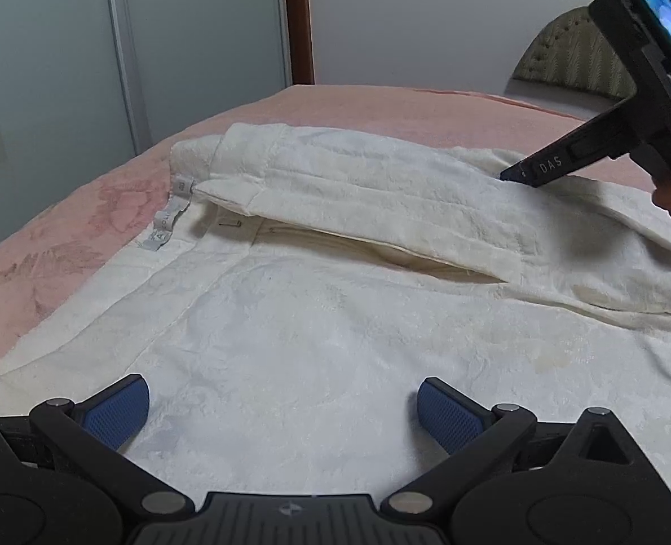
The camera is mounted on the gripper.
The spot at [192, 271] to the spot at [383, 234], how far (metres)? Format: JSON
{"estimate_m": 0.096}

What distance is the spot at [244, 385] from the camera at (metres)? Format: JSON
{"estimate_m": 0.146}

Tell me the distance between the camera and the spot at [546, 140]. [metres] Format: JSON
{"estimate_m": 0.454}

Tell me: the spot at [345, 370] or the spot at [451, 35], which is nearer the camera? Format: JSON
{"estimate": "spot at [345, 370]"}

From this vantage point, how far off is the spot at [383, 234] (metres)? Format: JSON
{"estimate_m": 0.201}

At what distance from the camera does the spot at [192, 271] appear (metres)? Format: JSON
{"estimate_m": 0.201}

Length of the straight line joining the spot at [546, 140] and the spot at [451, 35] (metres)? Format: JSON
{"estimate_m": 1.021}

